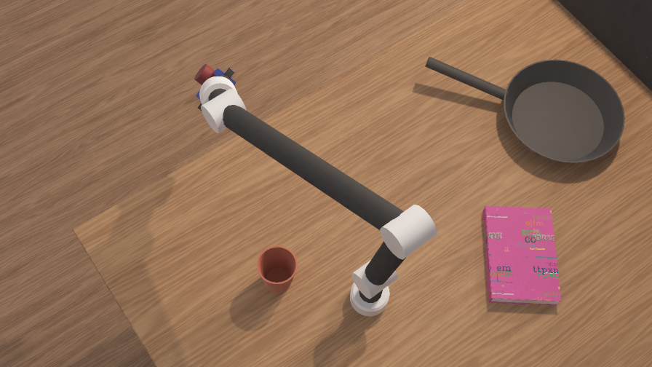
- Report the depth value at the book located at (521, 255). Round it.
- Depth: 1.4 metres.
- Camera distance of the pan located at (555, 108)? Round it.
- About 1.6 metres.
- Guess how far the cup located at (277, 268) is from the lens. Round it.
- That's 1.4 metres.
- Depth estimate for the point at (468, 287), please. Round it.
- Roughly 1.4 metres.
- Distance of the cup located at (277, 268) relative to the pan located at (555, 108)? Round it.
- The distance is about 0.7 metres.
